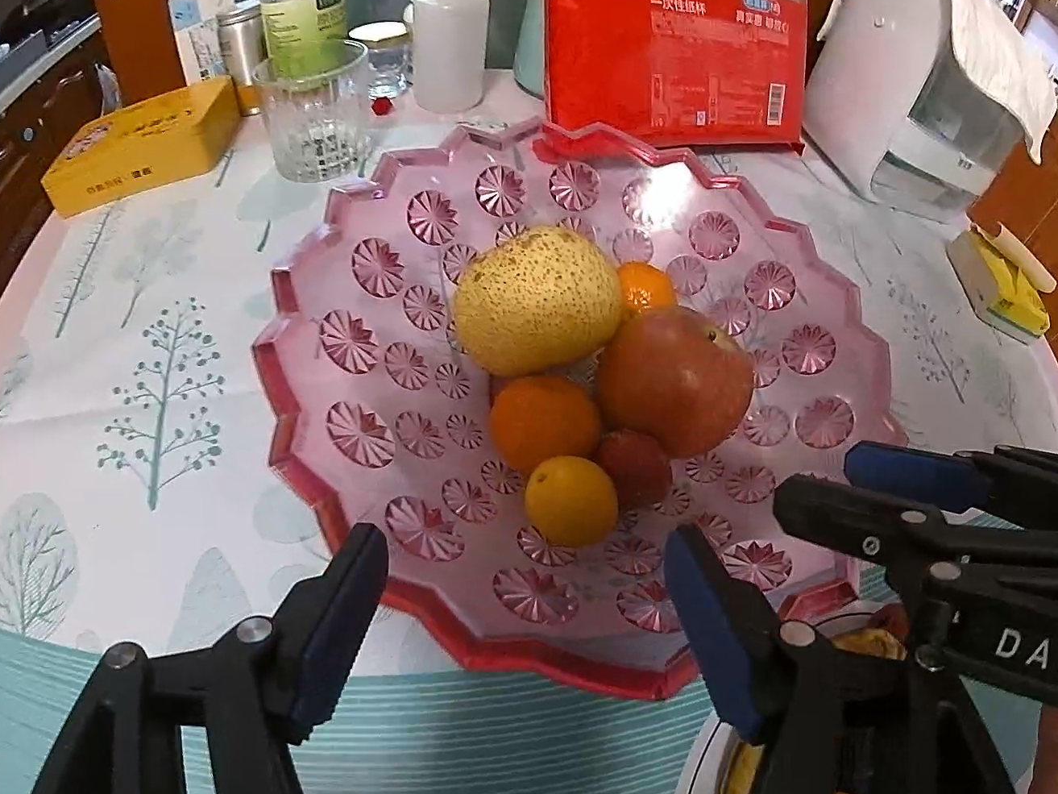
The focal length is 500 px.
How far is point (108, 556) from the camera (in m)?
0.17
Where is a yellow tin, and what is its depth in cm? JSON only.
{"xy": [141, 142], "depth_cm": 26.5}
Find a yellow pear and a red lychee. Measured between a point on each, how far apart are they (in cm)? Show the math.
Yellow pear: at (536, 299), depth: about 18.9 cm
Red lychee: at (632, 465), depth: about 18.7 cm
Difference in the image plane: about 7.4 cm
Depth difference = 18.9 - 18.7 = 0.2 cm
Total distance = sqrt(difference in the image plane^2 + depth difference^2) = sqrt(7.4^2 + 0.2^2) = 7.4 cm
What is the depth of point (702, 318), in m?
0.20
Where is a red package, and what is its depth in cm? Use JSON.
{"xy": [673, 61], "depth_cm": 28.6}
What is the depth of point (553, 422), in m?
0.19
